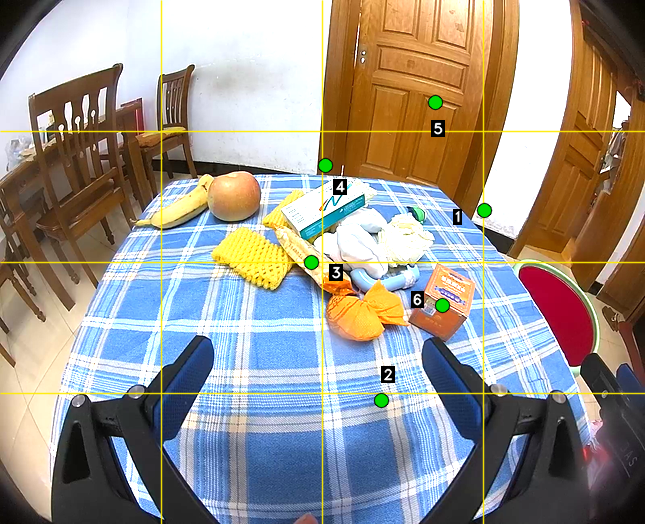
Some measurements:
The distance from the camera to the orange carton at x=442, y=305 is 18cm.
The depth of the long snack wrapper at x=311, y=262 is 22cm.
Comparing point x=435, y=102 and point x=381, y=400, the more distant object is point x=435, y=102.
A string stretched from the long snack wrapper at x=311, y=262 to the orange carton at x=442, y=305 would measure 12cm.
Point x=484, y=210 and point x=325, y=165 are 99cm apart.
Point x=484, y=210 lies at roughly 119cm from the camera.
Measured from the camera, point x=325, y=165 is 139cm away.
